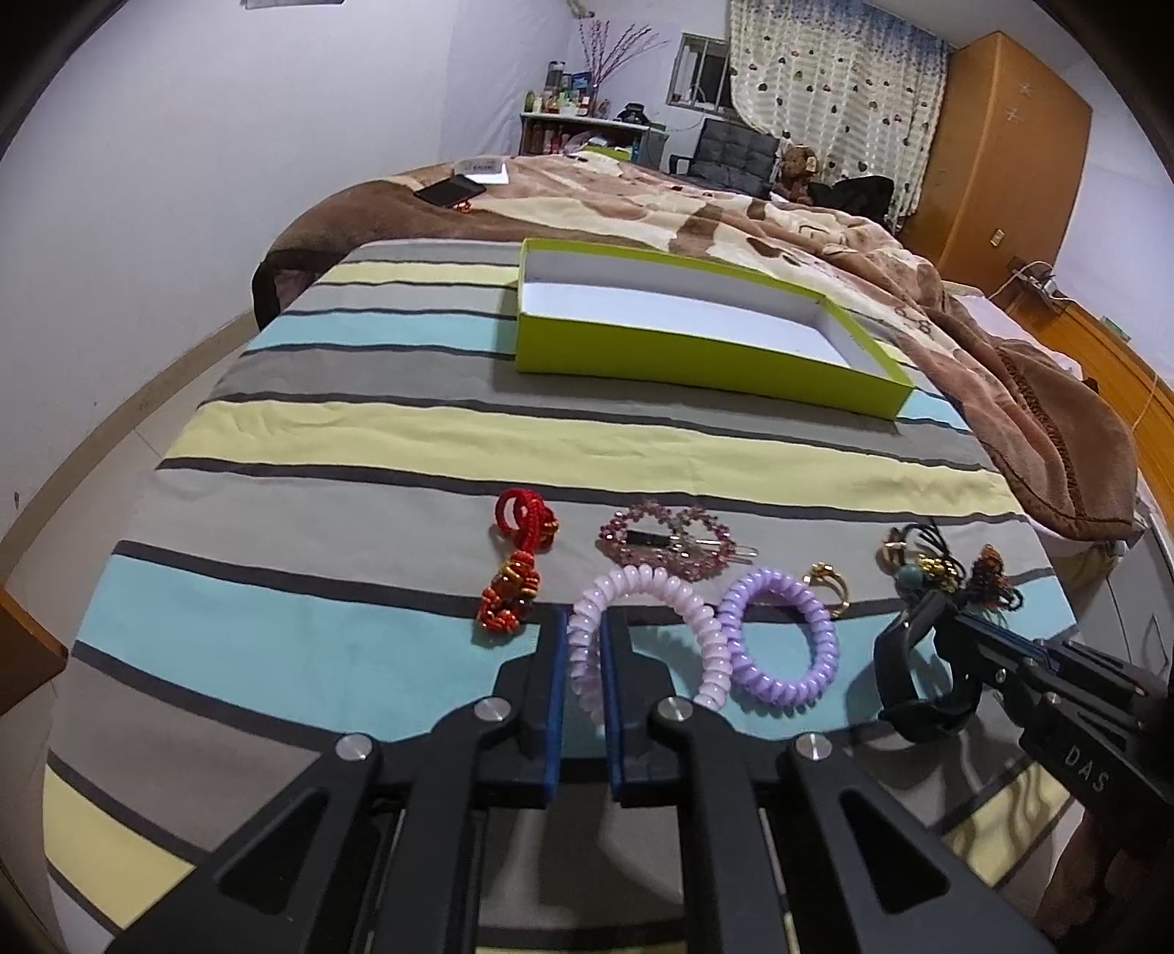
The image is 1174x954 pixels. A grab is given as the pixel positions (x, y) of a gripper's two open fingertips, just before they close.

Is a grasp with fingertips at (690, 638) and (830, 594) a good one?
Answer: Yes

